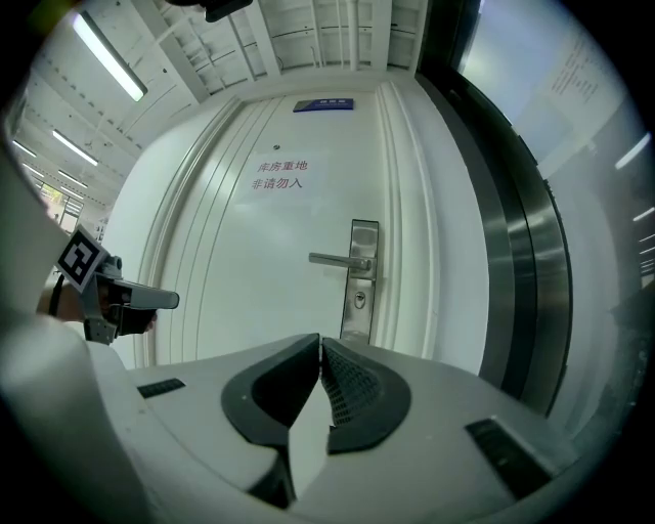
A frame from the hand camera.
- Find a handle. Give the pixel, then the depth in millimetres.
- <337, 260>, 315 millimetres
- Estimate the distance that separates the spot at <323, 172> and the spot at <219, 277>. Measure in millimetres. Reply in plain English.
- The spot at <219, 277> lies at a distance from the spot at <323, 172> of about 464 millimetres.
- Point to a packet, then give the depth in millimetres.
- I can't see the packet here.
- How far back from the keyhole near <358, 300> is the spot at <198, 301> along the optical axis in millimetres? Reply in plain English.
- The offset in depth of the spot at <198, 301> relative to the keyhole near <358, 300> is 56 millimetres.
